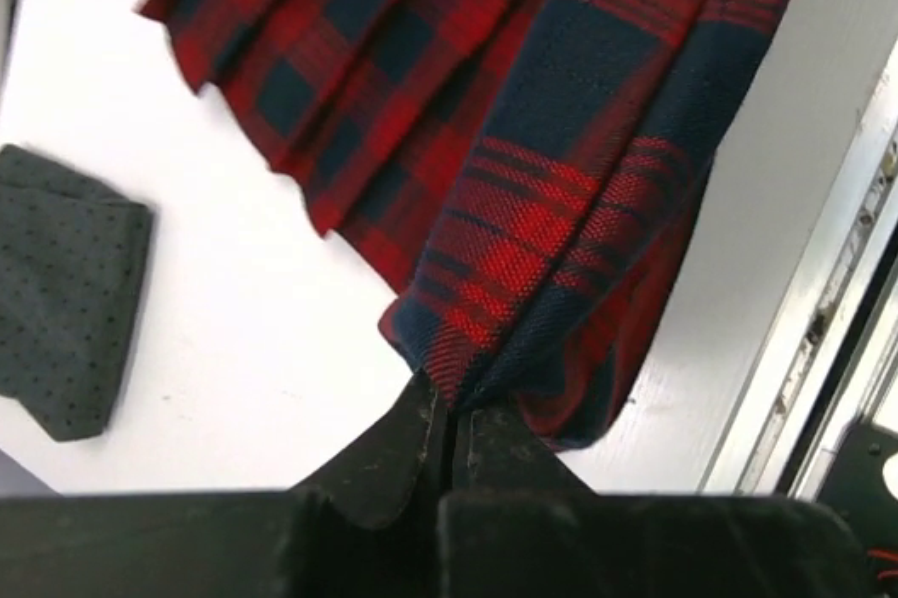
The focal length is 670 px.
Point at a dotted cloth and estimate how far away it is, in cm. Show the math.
Pixel: (38, 298)
Edge pixels: (13, 396), (62, 166)
Apparent size = √((62 - 13)² + (396 - 166)²) = 235 px
Real size ≈ 20.1 cm
Distance = focal length × real size / apparent size = 670 × 20.1 / 235 = 57.3 cm
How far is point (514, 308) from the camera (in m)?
0.120
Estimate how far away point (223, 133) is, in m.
0.514
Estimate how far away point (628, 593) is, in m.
0.031
